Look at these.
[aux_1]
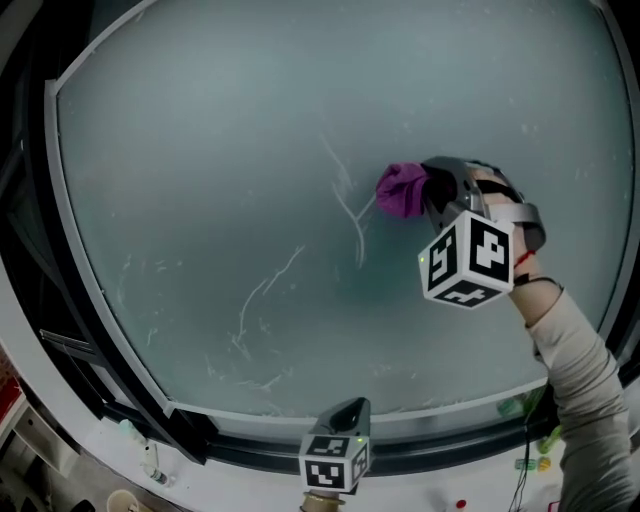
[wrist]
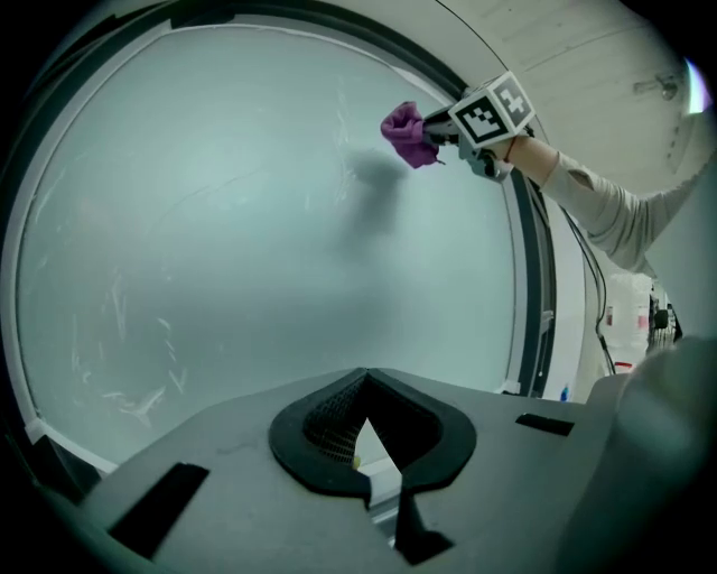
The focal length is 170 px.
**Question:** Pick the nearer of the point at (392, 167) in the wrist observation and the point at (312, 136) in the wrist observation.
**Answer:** the point at (312, 136) in the wrist observation

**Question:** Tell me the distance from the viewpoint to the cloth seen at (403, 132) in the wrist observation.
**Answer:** 22 cm

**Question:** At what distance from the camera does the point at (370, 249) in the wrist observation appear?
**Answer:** 27 cm

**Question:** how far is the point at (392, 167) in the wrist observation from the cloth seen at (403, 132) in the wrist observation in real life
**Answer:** 8 cm

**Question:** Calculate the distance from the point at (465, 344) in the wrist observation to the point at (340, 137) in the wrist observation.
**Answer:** 56 cm

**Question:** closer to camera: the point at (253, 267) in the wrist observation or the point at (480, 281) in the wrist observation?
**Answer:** the point at (253, 267) in the wrist observation

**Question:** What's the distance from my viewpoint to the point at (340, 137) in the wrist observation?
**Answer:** 25 cm

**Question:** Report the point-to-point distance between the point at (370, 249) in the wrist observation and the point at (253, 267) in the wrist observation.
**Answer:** 17 cm

